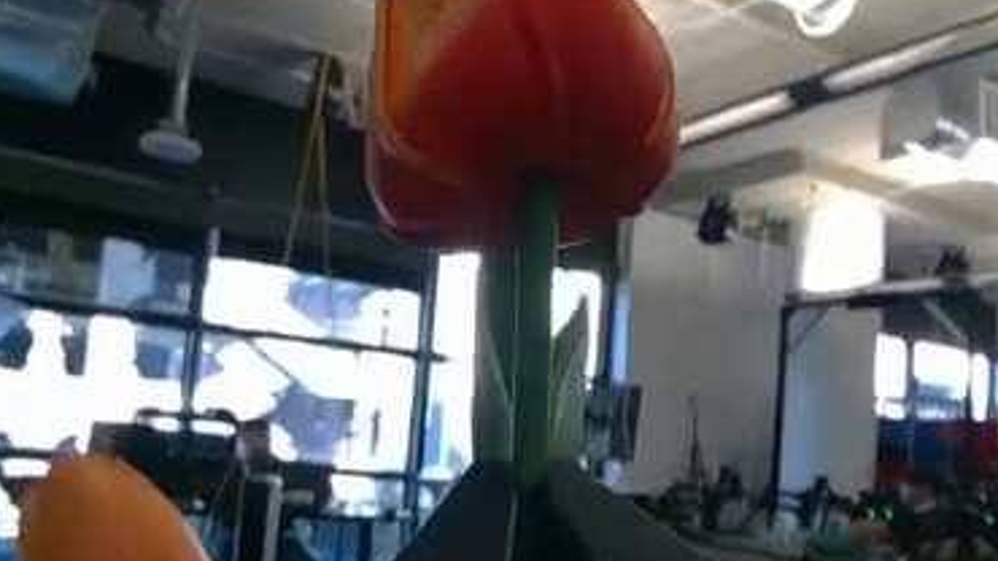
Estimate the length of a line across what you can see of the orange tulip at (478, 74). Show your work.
Physical size ≈ 3.7 cm
Opposite edges: (370, 74), (672, 74)
Size in the image = 672 - 370 = 302 px
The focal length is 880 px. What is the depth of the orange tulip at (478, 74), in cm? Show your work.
Depth = focal length × physical size / size in the image = 880 × 3.7 / 302 = 10.8 cm
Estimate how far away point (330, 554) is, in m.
4.371
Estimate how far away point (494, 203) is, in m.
0.108
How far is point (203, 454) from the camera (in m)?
3.711
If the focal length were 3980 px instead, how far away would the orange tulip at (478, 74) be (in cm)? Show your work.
Depth = focal length × physical size / size in the image = 3980 × 3.7 / 302 = 48.8 cm
